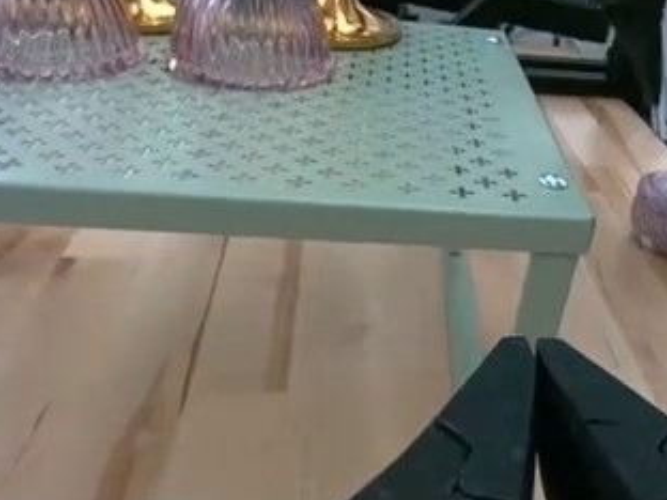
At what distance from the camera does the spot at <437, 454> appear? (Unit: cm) ~6.7 cm
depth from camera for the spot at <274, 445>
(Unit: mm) ~302 mm
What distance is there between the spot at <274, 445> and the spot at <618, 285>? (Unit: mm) ~230 mm
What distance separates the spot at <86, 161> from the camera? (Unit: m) ~0.220 m
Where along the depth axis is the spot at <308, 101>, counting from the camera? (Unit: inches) ~10.7 in
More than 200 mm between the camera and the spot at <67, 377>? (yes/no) yes
